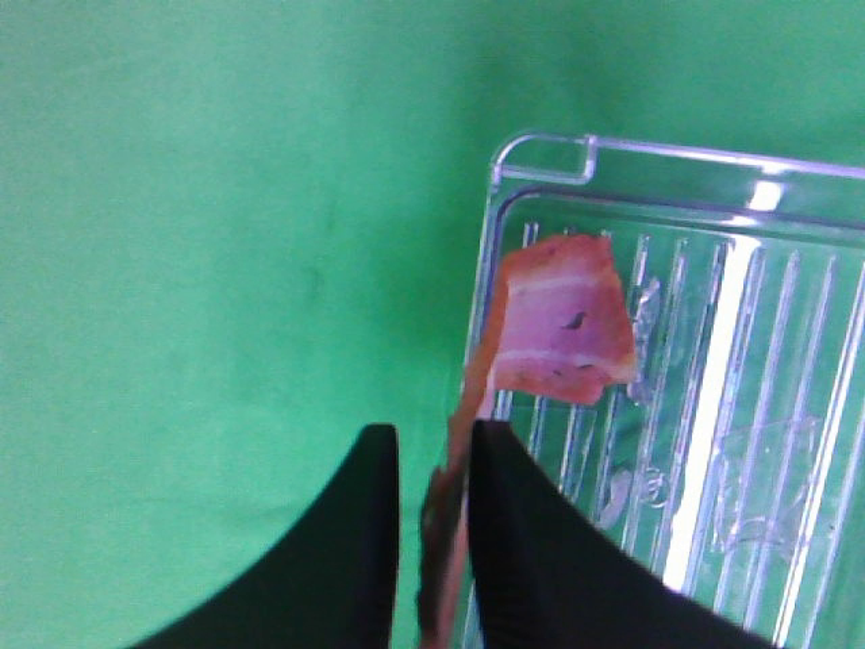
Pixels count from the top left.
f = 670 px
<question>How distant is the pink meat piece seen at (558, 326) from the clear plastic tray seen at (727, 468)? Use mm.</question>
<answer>They're about 71mm apart.</answer>
